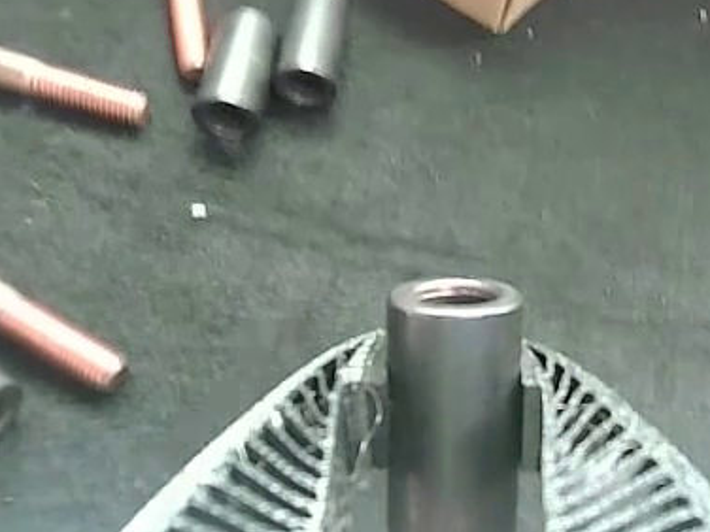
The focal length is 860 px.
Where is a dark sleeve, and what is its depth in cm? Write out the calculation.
Position in the image: (454, 436)
Edges: (386, 418), (522, 420)
Span in the image = sqrt((522 - 386)^2 + (420 - 418)^2) = 136 px
Actual span ≈ 1.9 cm
Distance = focal length * actual span / span in the image = 860 * 1.9 / 136 = 12.0 cm
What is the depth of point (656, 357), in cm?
22.6
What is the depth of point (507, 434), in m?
0.121
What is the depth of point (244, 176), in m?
0.234
